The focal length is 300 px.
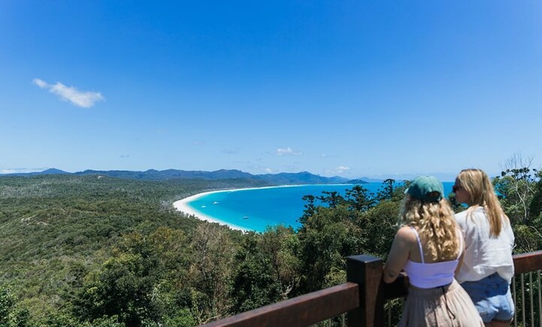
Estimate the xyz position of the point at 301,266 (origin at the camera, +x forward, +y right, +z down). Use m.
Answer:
(18.22, 1.87, 6.21)

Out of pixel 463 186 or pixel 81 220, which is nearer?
pixel 463 186

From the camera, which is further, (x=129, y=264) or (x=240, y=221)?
(x=240, y=221)

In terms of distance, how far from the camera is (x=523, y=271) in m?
2.05

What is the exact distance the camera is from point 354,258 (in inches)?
52.4

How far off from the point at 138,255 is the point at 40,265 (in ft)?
78.0

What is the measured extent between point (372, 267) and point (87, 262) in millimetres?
39903

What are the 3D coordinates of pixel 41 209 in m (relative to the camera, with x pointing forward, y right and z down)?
(53.09, -40.57, 8.20)

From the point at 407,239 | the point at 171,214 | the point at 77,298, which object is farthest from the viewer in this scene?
the point at 171,214

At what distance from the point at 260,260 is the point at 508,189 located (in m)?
14.3

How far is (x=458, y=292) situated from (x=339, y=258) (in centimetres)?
1619

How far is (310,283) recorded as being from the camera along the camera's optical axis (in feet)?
56.6

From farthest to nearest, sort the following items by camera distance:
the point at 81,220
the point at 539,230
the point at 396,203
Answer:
the point at 81,220 → the point at 396,203 → the point at 539,230

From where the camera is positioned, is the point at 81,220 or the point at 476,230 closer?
the point at 476,230

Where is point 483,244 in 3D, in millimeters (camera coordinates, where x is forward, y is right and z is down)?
(1608, 1139, 435)

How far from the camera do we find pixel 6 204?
62250 millimetres

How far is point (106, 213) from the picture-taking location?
2093 inches

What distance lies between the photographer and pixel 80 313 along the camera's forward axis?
15.4 m

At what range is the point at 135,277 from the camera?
16281 millimetres

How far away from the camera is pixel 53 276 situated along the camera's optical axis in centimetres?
2848

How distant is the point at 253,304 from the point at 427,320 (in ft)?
52.2

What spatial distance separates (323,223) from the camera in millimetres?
19984

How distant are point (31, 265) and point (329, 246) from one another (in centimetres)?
3463
